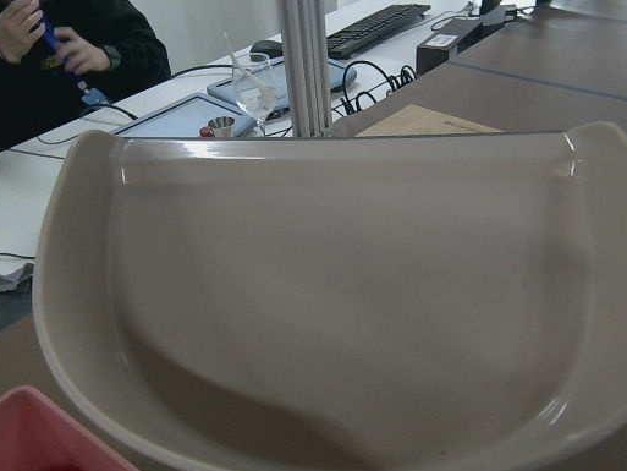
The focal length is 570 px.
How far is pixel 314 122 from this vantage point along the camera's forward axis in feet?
2.79

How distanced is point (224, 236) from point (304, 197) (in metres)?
0.04

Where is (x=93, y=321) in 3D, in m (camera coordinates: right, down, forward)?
(-0.081, 0.032, 0.211)

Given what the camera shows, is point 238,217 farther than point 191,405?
Yes

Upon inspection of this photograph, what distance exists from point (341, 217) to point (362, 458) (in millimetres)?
96

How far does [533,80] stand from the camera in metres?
1.00

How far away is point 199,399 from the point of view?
0.21 meters

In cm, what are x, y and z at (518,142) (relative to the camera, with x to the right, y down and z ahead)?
(8.9, -4.0, 24.5)

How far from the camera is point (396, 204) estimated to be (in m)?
0.24

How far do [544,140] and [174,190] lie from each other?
0.532 ft

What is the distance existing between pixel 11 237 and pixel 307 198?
0.88m

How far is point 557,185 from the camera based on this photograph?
0.24 metres

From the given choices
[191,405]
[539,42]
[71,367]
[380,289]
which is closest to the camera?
[71,367]

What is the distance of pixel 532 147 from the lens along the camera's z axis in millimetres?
244

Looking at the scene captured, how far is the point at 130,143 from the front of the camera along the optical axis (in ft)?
0.82

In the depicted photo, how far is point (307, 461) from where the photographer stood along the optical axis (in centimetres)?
20.5

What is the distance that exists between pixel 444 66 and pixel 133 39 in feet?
2.90

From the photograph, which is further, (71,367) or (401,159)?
(401,159)

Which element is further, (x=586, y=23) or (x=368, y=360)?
(x=586, y=23)

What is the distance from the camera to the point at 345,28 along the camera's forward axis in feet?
5.25

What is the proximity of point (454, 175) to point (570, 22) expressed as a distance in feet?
3.88

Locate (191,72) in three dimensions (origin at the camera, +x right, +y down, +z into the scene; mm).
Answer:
(-309, -411, 1447)

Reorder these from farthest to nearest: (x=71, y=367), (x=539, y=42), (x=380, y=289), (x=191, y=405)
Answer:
1. (x=539, y=42)
2. (x=380, y=289)
3. (x=191, y=405)
4. (x=71, y=367)
